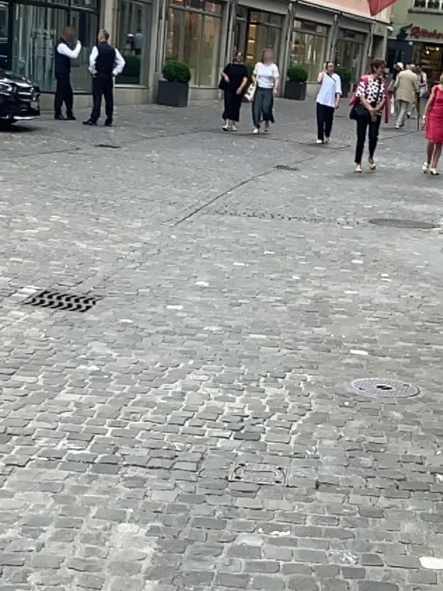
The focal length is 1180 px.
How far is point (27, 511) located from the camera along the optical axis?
3587mm

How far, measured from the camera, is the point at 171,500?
3752 millimetres

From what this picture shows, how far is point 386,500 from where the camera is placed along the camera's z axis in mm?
3846

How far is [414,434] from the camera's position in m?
4.57
